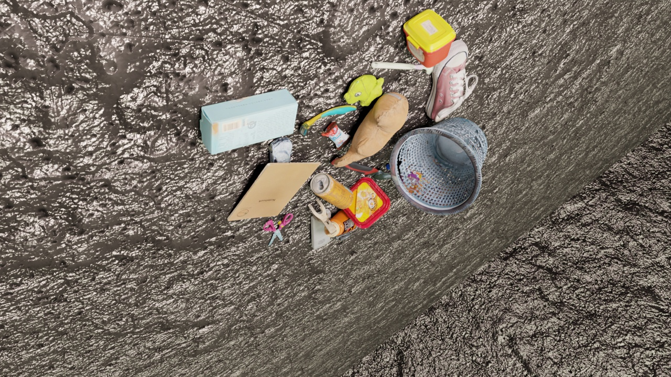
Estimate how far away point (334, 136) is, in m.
1.070
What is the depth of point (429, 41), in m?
0.930
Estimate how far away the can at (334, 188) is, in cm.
122.1
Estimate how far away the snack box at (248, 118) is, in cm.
87.8
